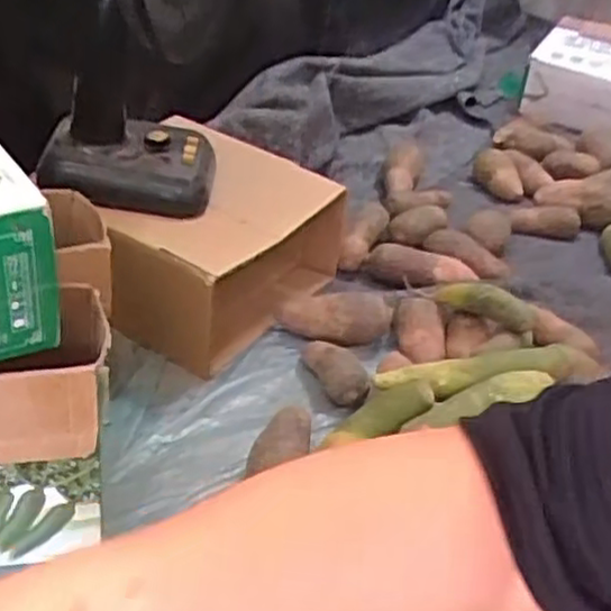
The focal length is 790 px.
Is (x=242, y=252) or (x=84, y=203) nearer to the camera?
(x=84, y=203)

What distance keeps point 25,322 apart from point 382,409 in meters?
0.467

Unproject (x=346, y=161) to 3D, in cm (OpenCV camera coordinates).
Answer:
(8.5, -30.5, 178.2)

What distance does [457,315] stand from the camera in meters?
1.233

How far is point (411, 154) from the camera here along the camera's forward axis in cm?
177.1

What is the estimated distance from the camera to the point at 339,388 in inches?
41.55

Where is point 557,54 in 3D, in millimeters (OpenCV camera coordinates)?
(619, -611, 2128)

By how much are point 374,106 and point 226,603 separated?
5.695ft

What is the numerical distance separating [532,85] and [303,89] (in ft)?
2.153

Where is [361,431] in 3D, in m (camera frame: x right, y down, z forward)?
(0.068, 0.156, 0.970)

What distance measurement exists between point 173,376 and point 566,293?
0.691 metres

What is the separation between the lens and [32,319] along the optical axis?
66.8cm

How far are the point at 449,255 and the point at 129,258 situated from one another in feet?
1.828

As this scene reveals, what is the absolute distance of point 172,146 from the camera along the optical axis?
1.195 metres

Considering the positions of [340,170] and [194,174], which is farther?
[340,170]

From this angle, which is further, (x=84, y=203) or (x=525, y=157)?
(x=525, y=157)

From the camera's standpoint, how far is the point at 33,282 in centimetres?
65.1

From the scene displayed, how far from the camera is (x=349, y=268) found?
55.06 inches

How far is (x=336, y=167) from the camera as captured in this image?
5.775 feet

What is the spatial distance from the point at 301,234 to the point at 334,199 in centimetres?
8.7

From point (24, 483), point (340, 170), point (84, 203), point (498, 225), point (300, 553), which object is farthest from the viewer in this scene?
point (340, 170)

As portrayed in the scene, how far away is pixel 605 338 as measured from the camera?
4.229 ft

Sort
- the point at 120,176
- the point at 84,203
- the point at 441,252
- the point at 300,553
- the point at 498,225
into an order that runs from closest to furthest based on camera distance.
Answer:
the point at 300,553
the point at 84,203
the point at 120,176
the point at 441,252
the point at 498,225
